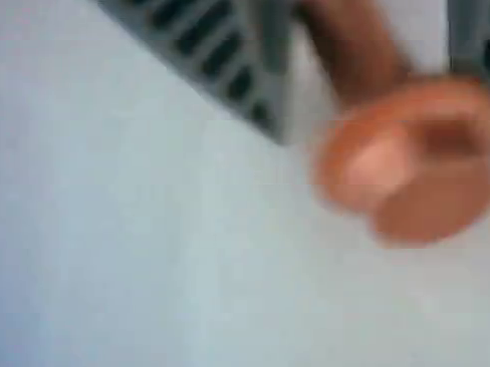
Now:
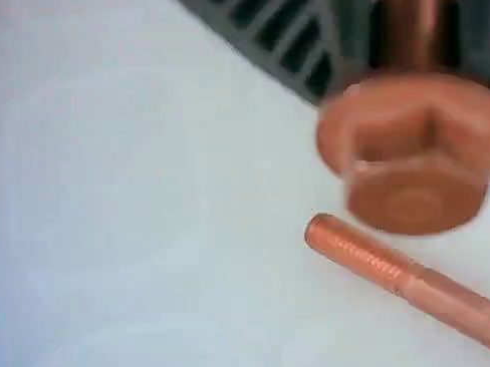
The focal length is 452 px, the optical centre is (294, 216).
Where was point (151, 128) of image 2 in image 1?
out of view
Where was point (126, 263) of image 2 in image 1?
out of view
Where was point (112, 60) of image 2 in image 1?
out of view
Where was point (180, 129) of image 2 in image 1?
out of view
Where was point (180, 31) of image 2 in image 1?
out of view
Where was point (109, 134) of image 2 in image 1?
out of view
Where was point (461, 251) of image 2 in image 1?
out of view
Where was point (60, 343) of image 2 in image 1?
out of view
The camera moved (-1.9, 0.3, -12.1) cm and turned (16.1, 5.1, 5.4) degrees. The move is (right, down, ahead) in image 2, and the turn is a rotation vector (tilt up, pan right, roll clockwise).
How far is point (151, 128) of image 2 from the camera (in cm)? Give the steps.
Match in image 1: out of view, so can't triangulate
Estimated depth ~ 23.1 cm
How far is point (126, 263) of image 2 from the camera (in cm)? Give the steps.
Match in image 1: out of view, so can't triangulate
Estimated depth ~ 23.7 cm
